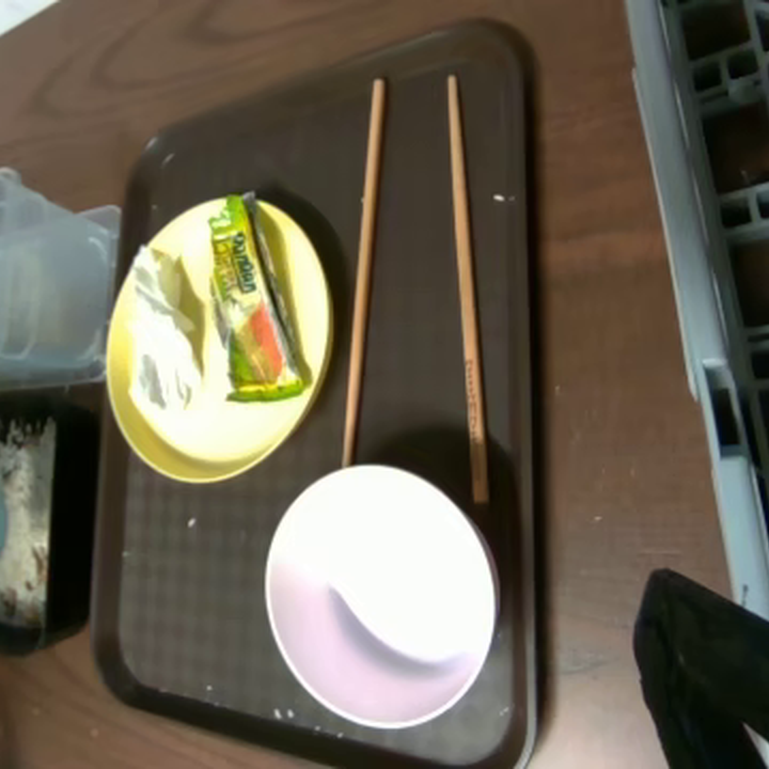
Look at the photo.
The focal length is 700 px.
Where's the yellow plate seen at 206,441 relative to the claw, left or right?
For the yellow plate seen at 206,441, it's left.

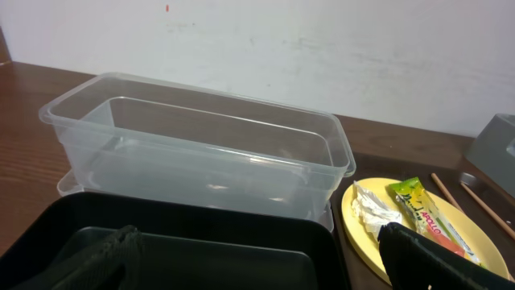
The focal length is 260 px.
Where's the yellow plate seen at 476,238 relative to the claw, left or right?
For the yellow plate seen at 476,238, it's right.

